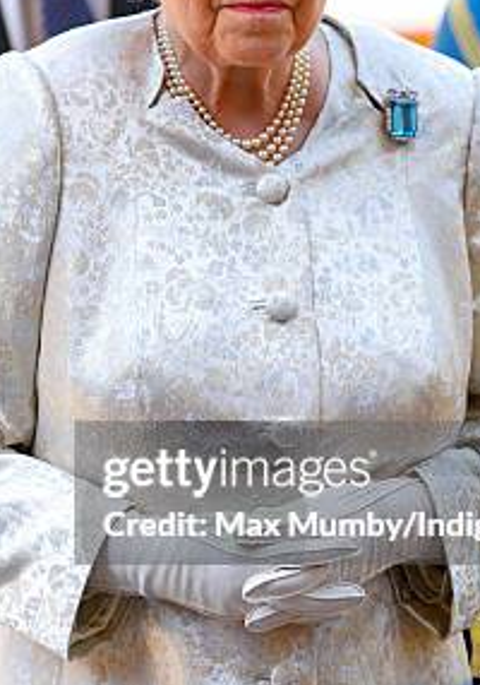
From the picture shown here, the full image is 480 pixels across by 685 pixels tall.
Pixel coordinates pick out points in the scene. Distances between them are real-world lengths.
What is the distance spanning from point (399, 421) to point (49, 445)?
33 cm

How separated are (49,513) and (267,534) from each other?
201 mm

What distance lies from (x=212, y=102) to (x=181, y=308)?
28cm

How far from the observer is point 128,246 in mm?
5655

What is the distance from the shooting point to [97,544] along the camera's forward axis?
5.53 metres

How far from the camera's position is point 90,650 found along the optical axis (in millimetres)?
5652

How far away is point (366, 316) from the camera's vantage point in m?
5.69

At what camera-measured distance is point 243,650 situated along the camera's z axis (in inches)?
222

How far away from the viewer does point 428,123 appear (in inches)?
232

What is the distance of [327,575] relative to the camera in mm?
5416

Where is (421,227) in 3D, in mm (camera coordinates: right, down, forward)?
(174, -110, 5799)

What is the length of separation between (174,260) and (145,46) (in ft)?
1.07

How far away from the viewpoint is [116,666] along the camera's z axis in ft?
18.7

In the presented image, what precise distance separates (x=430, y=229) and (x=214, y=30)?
31 cm

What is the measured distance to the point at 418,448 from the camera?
19.0 feet

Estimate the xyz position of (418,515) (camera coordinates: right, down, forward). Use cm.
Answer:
(17, 16, 565)

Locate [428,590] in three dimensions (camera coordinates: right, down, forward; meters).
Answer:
(0.18, 0.24, 5.83)

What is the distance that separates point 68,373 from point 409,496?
0.34 metres
